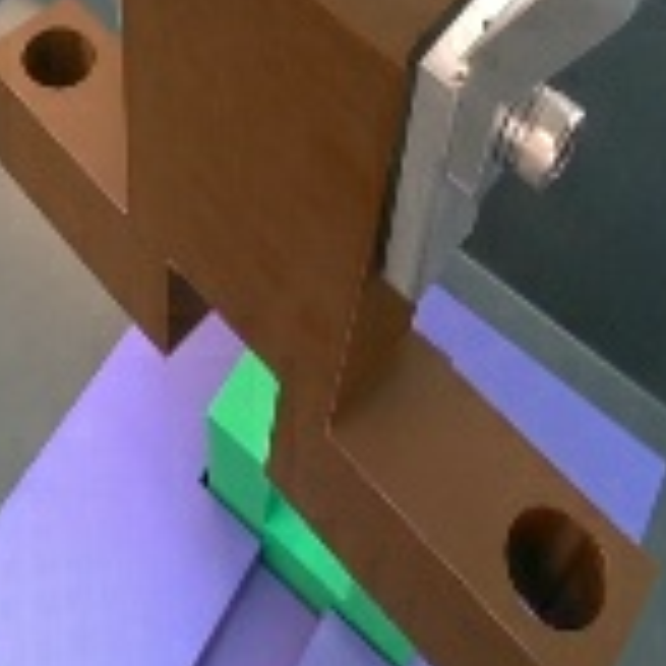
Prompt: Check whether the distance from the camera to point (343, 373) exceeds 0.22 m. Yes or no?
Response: No.

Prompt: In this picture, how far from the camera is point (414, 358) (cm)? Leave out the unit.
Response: 17.5

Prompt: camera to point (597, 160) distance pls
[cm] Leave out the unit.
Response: 41.6

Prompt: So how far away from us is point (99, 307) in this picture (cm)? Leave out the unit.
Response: 43.6

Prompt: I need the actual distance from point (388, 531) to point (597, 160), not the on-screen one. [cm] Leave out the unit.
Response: 29.9

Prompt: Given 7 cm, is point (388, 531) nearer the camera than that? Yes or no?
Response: No.

